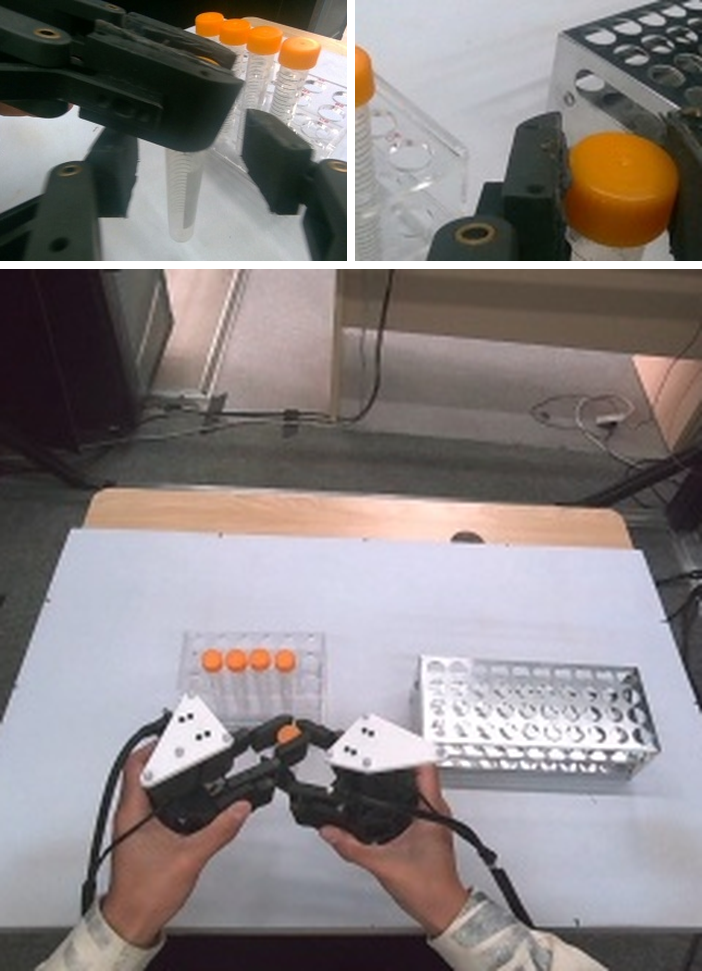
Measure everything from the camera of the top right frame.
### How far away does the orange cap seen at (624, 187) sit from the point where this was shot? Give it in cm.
9.7 centimetres.

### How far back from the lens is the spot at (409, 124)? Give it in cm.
21.0 centimetres.

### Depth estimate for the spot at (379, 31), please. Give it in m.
0.403 metres.

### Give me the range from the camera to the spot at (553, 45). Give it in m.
0.418 metres.

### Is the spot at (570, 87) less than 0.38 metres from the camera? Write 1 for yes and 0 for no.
1

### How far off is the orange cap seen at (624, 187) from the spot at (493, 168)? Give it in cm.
20.5 centimetres.

